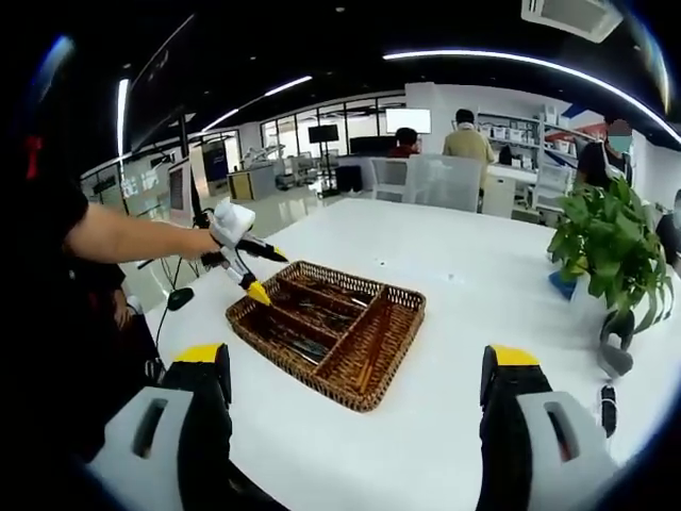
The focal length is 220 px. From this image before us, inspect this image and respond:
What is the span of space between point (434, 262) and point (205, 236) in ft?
1.94

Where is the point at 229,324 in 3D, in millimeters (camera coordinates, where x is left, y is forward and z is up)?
(293, 449, -179)

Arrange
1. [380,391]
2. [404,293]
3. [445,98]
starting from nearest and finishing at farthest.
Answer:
[380,391]
[404,293]
[445,98]

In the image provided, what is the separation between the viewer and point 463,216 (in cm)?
95.6

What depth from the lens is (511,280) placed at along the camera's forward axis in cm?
52.0

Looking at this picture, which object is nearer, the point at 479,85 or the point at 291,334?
the point at 291,334

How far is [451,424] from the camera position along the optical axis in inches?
8.90

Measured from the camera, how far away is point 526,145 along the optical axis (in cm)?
329.8

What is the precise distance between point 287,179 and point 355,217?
15.937ft

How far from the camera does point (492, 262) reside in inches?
23.74

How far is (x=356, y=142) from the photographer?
500.1 cm

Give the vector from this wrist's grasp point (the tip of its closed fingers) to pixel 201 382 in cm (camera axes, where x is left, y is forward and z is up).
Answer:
(7.2, -6.5, 0.1)

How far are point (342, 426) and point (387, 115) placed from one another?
3.36 meters

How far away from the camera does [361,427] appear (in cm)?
24.2

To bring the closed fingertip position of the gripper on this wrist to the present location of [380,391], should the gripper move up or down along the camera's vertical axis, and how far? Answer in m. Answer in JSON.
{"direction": "down", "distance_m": 0.149}

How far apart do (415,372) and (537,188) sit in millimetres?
2533

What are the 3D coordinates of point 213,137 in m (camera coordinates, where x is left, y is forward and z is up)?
(4.126, 5.078, 3.244)

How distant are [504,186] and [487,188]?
24.6cm

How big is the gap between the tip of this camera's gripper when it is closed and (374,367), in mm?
259

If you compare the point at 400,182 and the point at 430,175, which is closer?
the point at 430,175

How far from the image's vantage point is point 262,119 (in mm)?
5341

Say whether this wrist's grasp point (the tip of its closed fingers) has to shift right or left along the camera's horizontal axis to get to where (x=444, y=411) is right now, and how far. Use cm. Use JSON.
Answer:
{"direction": "right", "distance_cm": 12.5}

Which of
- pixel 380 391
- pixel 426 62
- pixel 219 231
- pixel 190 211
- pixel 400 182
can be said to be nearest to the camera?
pixel 380 391

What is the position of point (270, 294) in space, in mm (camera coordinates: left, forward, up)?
(204, 519, -114)

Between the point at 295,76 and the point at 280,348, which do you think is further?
the point at 295,76

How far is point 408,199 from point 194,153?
6.48 m

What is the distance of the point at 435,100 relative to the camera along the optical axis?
424.3 cm
